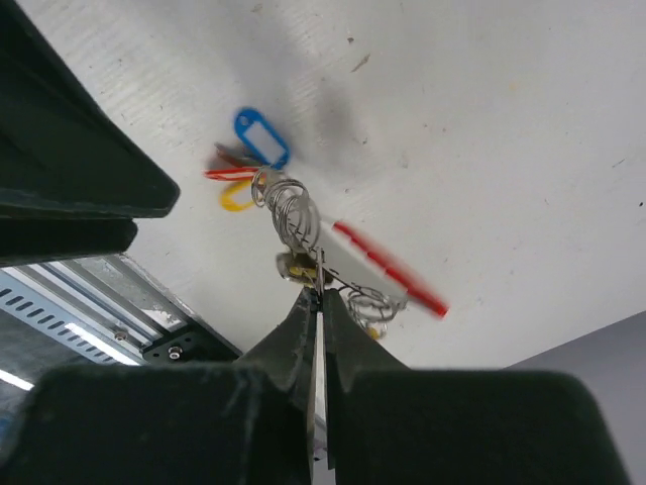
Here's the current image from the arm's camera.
Which would the camera see as farther away: the spot at pixel (23, 186) or the spot at pixel (473, 327)?
a. the spot at pixel (473, 327)
b. the spot at pixel (23, 186)
Answer: a.
If you stretched a string from the spot at pixel (573, 35) straight to the spot at pixel (23, 186), how long would it be?
a. 584mm
b. 334mm
c. 191mm
Answer: b.
depth from camera for the spot at pixel (478, 258)
a. 404mm
b. 201mm
Answer: a.
What's the depth of the spot at pixel (392, 417) in this frame?
a. 68mm
b. 31mm
Answer: b.
Please report the distance between the lens and the spot at pixel (573, 35).
a. 512mm
b. 273mm
Answer: b.
